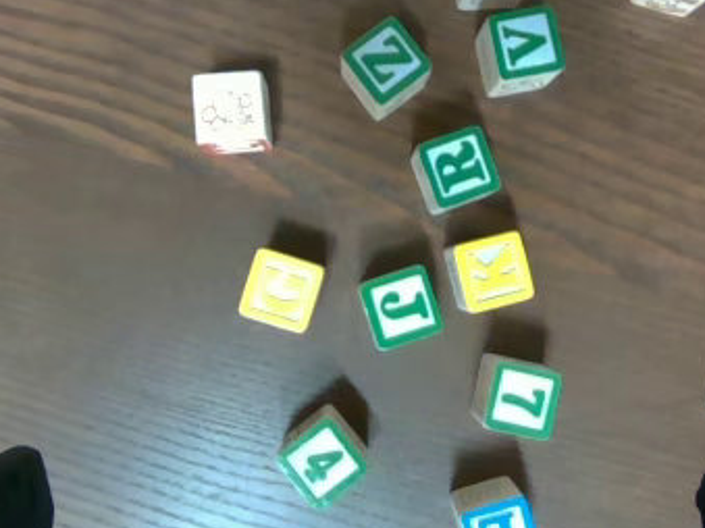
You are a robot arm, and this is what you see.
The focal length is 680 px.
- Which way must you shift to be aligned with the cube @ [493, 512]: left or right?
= right
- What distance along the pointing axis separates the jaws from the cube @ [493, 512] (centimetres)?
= 14.0
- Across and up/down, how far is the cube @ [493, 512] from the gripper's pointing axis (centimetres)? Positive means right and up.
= 5.3, -15.6
